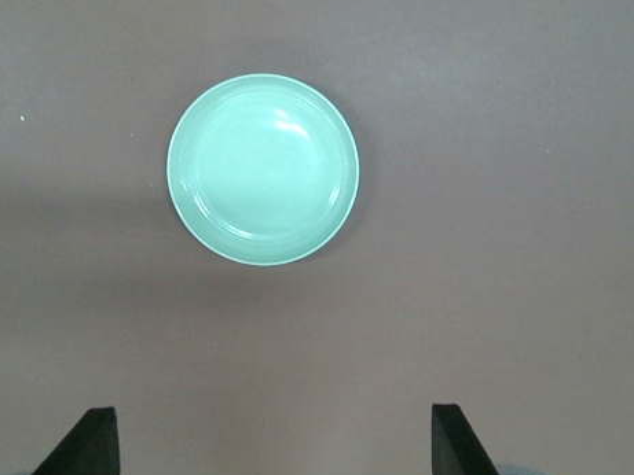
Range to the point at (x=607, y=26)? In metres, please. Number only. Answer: 0.539
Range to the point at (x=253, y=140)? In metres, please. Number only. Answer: 0.559
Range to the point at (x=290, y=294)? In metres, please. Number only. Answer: 0.598
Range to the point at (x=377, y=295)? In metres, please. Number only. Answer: 0.598
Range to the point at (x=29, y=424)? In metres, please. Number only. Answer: 0.630
